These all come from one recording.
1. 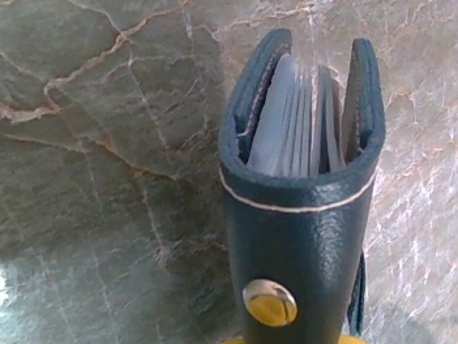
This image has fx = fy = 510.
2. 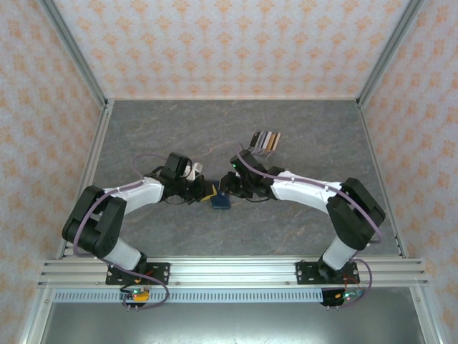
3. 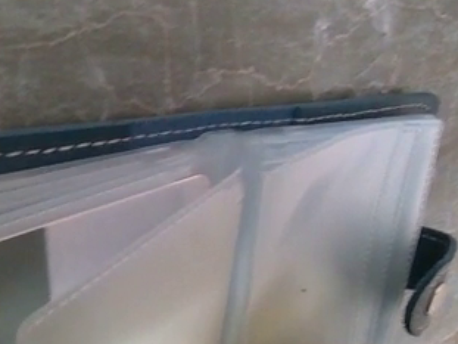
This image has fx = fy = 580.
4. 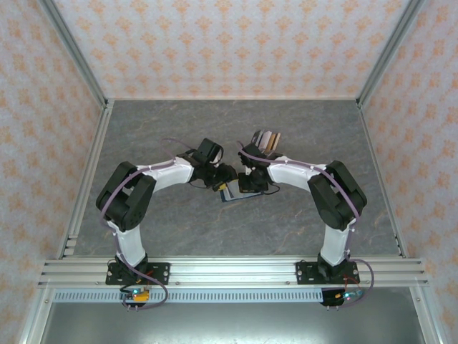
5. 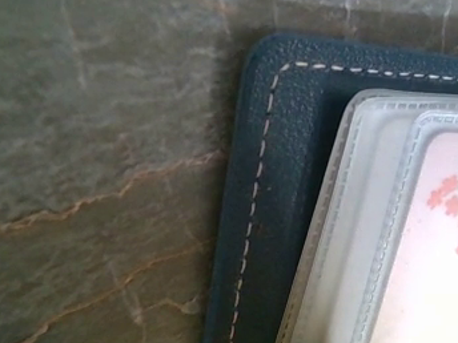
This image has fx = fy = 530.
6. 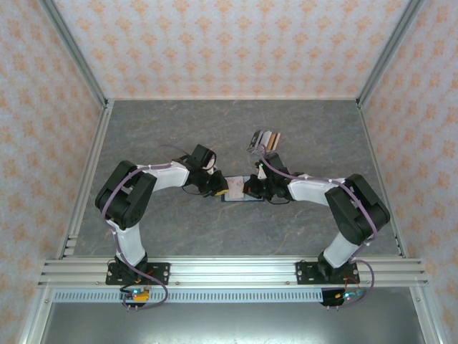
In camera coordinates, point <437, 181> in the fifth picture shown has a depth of 8 cm.
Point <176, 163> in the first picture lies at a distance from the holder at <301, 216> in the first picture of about 8 cm.
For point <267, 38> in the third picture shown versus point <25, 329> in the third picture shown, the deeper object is point <267, 38> in the third picture shown.
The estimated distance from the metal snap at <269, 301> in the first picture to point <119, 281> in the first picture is 7 cm.
